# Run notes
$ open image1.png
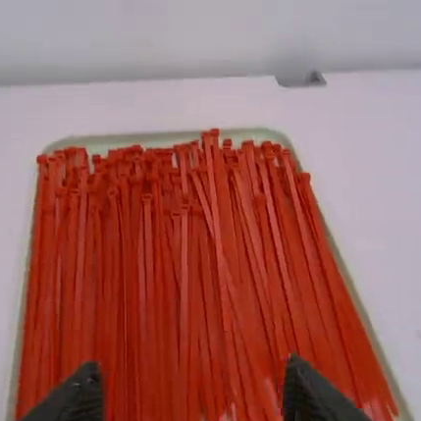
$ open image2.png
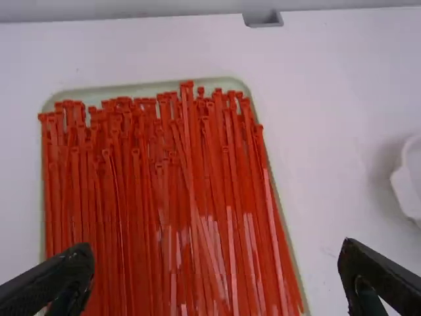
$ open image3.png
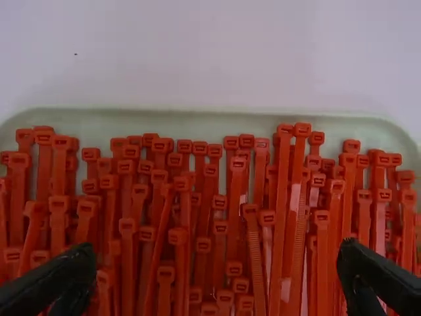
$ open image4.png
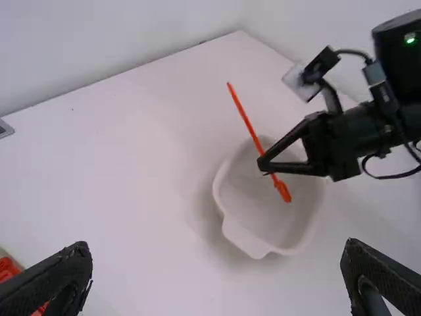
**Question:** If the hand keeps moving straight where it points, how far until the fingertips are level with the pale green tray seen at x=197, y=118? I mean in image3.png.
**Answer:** Approximately 8.7 centimeters.

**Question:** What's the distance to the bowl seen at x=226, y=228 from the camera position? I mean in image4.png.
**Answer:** Approximately 28.6 centimeters.

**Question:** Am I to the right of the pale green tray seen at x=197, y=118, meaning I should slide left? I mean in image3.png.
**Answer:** Yes.

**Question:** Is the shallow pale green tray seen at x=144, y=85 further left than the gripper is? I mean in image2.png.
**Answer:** Yes.

